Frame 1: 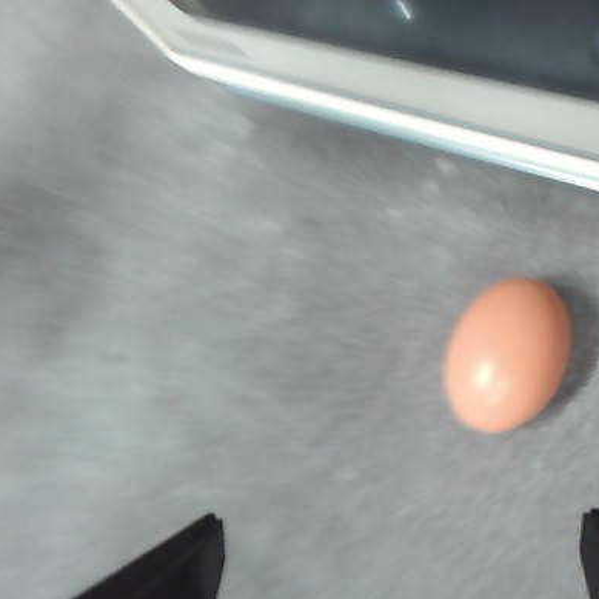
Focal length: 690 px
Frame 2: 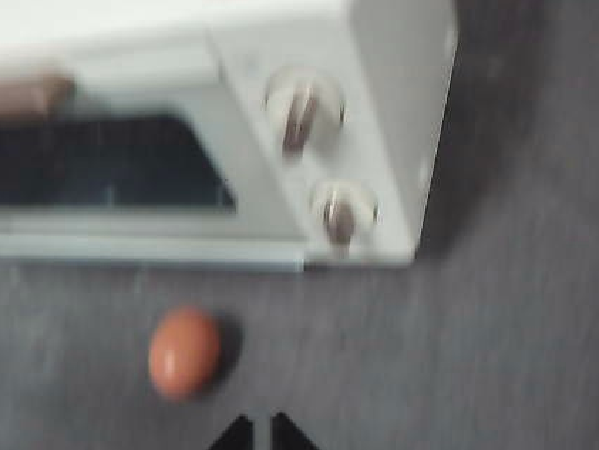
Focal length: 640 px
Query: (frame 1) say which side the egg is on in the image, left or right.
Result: Right
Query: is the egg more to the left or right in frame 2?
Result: Left
